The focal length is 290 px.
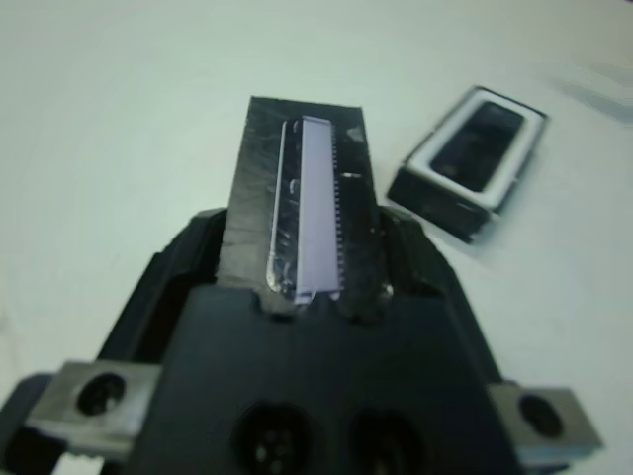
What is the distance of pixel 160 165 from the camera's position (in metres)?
0.172

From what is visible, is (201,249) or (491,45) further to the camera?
(491,45)

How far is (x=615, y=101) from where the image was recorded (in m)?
0.291

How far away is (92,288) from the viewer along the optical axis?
13.0 centimetres

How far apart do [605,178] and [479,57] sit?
171 millimetres

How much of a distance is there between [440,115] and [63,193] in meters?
0.261

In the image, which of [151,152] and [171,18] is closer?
[151,152]

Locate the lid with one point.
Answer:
(306,188)

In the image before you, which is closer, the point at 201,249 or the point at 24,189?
the point at 201,249

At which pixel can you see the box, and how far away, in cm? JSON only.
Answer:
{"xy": [426, 184], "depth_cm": 15.7}

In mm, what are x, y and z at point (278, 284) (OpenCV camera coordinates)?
(-6, 12, 79)

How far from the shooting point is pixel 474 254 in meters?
0.165

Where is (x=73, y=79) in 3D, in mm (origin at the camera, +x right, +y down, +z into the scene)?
(-162, -114, 203)

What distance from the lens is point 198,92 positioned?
21.2 centimetres

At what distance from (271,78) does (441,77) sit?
0.513 ft

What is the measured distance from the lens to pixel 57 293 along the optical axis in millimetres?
127

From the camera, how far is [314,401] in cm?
4.2

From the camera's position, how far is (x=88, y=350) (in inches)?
4.62

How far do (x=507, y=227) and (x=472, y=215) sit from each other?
46 millimetres
